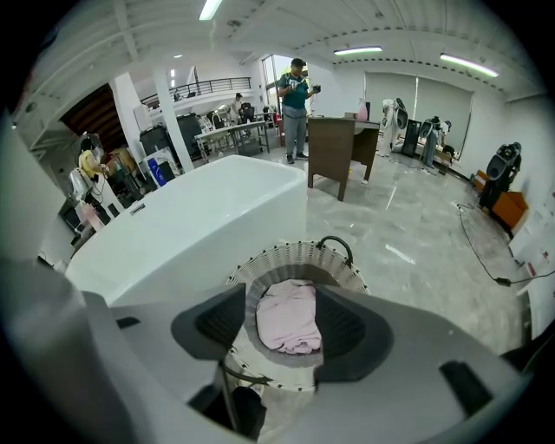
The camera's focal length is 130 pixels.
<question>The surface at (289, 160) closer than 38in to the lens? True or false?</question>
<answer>False</answer>
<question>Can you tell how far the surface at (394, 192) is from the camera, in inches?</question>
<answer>52.7in</answer>
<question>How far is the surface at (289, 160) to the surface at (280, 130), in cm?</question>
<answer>192.2cm</answer>
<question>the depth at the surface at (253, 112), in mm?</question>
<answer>3575mm</answer>
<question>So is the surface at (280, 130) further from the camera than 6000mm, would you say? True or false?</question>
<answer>False</answer>
